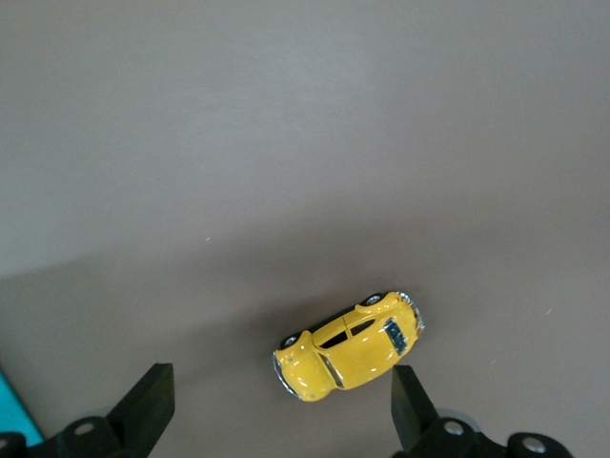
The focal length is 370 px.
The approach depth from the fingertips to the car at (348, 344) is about 8.1 cm.
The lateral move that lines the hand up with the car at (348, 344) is 3.7 cm to the right.
